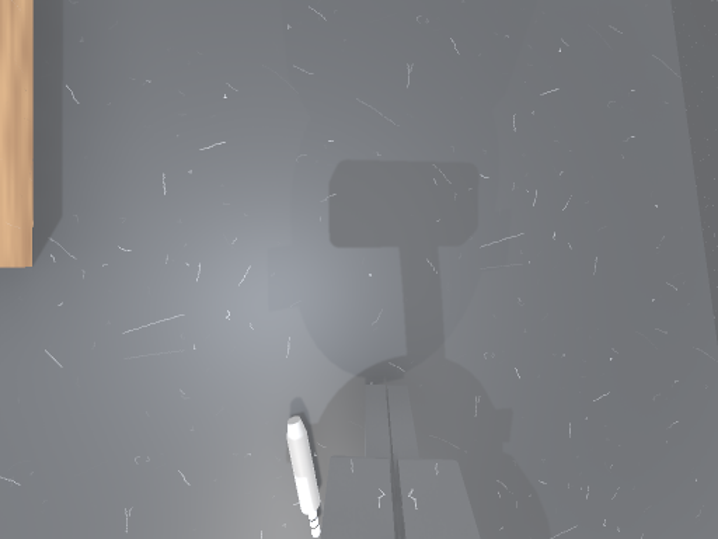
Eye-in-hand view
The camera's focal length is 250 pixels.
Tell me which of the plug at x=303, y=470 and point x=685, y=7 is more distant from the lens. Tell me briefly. Looks like point x=685, y=7.
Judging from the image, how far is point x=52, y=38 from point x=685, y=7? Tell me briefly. Looks like 1.784 m.
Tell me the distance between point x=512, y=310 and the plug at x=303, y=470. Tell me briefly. 0.119 m or so.
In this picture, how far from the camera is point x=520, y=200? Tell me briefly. 0.120 m or so.
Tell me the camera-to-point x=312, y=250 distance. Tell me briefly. About 0.108 m from the camera.
